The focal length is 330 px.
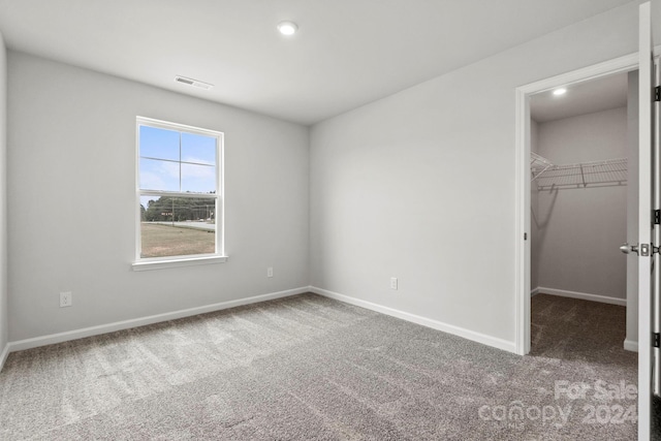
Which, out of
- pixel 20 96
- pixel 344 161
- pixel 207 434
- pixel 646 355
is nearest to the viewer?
pixel 646 355

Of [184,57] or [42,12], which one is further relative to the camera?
[184,57]

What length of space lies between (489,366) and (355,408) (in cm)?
113

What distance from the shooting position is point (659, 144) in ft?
5.34

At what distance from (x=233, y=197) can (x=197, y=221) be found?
0.51 m

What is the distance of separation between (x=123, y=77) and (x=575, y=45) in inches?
151

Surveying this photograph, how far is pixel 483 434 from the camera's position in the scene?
5.36 feet

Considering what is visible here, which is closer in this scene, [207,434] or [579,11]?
[207,434]

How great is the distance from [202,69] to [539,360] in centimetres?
370

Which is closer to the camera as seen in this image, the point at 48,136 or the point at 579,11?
the point at 579,11

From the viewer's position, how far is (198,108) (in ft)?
12.1

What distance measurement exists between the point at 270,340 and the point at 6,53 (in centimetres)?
319

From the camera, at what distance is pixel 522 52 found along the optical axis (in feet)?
8.42

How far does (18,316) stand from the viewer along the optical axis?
8.76 ft

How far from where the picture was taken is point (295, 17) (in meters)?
2.22

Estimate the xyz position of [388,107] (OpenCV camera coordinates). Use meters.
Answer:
(0.65, -1.26, 3.63)

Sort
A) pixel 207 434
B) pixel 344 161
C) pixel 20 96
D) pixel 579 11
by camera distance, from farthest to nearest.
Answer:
pixel 344 161
pixel 20 96
pixel 579 11
pixel 207 434

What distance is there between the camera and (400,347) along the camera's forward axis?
2725mm

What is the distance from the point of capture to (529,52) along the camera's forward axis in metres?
2.53

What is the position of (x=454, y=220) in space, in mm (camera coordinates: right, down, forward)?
(1155, 0, 3020)

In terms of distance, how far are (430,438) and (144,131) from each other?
11.9 feet

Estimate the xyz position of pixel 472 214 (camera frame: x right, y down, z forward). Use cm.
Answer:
(126, -6, 289)

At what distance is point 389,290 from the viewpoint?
363 centimetres
